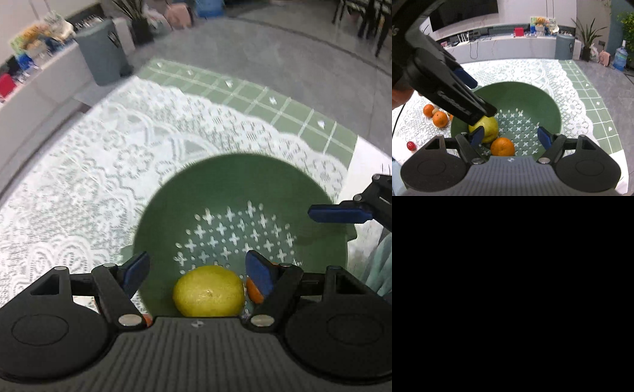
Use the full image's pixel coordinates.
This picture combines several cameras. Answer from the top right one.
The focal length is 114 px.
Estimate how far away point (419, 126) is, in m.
0.276
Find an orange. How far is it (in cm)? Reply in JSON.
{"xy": [503, 146], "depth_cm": 19.1}
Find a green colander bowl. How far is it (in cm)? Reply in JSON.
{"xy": [543, 108], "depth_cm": 23.2}
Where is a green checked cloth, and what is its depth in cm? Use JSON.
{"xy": [596, 105], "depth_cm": 28.4}
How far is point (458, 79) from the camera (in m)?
0.109
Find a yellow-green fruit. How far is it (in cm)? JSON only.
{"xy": [490, 128], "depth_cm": 20.7}
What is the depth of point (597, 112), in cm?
26.5
